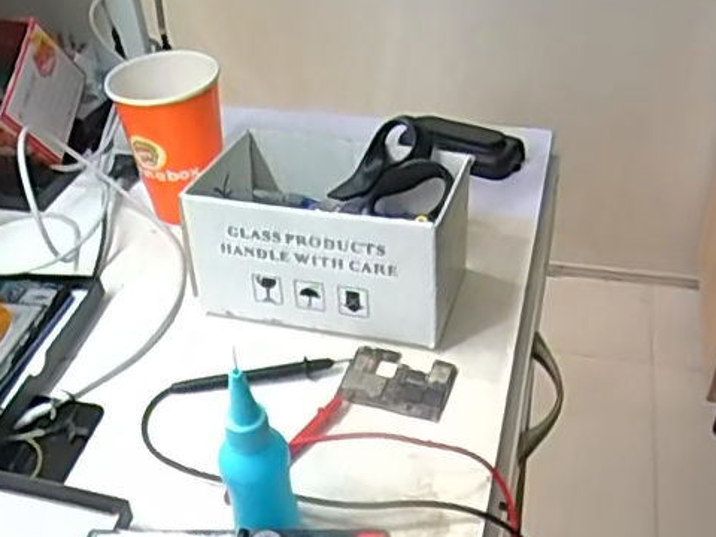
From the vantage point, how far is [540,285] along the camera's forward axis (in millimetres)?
666

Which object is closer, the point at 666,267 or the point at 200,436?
the point at 200,436

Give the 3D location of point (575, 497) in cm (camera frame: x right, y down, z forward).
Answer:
(36.2, 38.2, 143.0)

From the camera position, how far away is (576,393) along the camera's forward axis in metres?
1.431

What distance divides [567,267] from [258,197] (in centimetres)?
122.4

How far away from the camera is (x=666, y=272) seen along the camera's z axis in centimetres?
170.4

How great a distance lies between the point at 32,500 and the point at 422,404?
0.233m

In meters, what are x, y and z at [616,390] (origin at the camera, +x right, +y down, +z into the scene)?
(0.435, 0.204, 1.432)

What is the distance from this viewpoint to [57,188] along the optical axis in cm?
76.0

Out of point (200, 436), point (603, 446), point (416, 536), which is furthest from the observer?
point (603, 446)

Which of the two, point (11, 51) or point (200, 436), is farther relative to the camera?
point (11, 51)

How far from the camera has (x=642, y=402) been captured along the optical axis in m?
1.409

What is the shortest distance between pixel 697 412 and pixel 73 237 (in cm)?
108.0

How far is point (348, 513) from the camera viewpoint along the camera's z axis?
1.509ft

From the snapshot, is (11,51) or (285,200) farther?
(11,51)

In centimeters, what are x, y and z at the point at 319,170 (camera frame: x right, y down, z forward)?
(-2.9, -7.4, 62.6)

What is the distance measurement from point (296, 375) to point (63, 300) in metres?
0.196

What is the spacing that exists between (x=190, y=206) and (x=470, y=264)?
8.48 inches

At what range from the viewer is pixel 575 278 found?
1722 millimetres

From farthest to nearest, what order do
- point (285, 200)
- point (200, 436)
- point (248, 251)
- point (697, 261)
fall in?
point (697, 261)
point (285, 200)
point (248, 251)
point (200, 436)

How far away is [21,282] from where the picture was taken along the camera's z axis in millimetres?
626

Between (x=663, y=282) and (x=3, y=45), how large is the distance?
1.371 meters

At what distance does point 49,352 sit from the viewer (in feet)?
1.858
